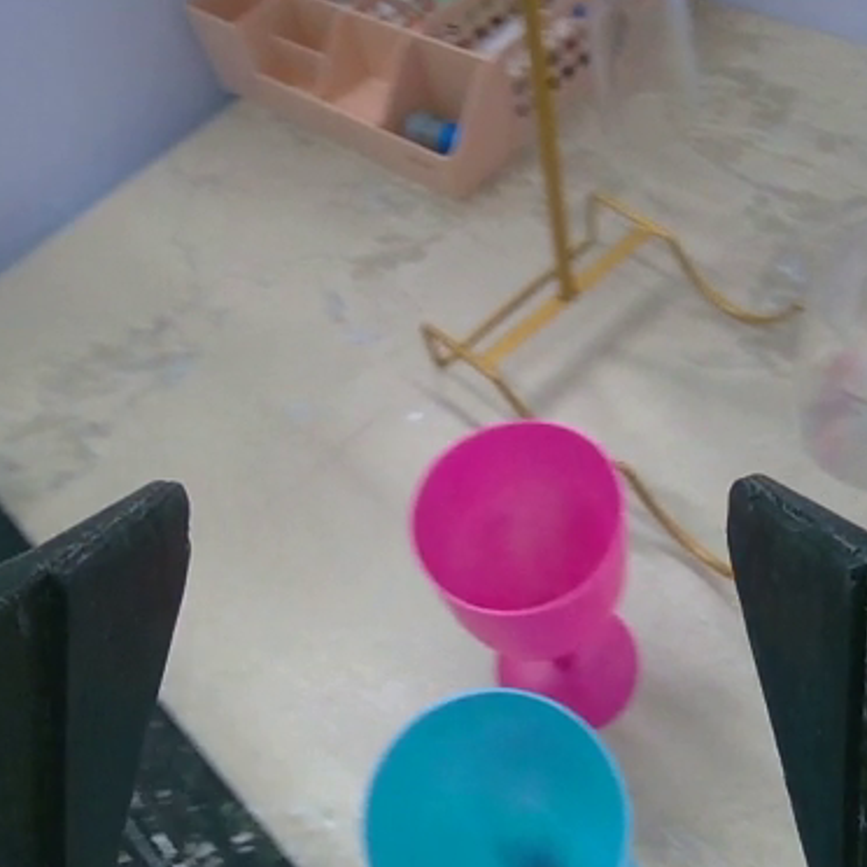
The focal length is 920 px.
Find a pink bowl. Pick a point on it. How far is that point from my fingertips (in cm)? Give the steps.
Where the fingertips would meet: at (455, 494), depth ≈ 15.0 cm
Pink bowl: at (518, 518), depth ≈ 40.6 cm
Forward = object depth − fingertip depth = 40.6 − 15.0 = 25.6 cm
Right of the fingertips ≈ 2.6 cm
Down from the fingertips ≈ 3.8 cm
Total distance = √(forward² + right² + down²) = √(25.6² + 2.6² + 3.8²) = 26.0 cm
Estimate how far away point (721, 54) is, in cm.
75.3
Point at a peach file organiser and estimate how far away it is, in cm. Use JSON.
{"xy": [371, 29], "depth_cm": 74.0}
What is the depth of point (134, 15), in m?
0.80
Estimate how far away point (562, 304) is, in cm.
56.7
